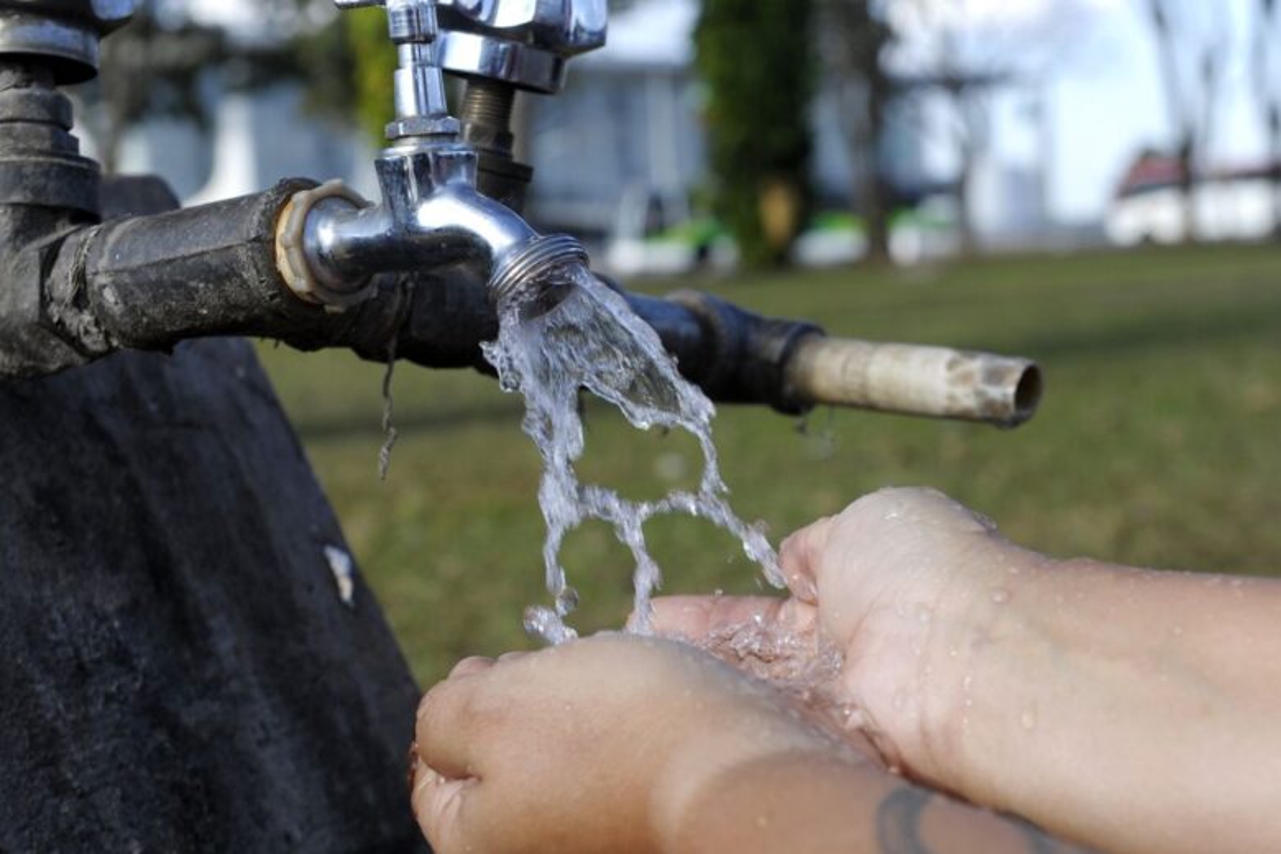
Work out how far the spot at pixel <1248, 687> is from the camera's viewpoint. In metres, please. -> Around 0.802 m.
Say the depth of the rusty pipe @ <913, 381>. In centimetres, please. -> Around 107.8 cm.
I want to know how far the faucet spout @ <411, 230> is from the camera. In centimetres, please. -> Depth: 85.1 cm.
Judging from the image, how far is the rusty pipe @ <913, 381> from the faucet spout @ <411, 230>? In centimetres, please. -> About 28.8 cm.
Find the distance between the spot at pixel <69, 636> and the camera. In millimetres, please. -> It's roughly 973 mm from the lens.
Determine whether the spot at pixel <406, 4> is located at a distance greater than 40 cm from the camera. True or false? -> True.
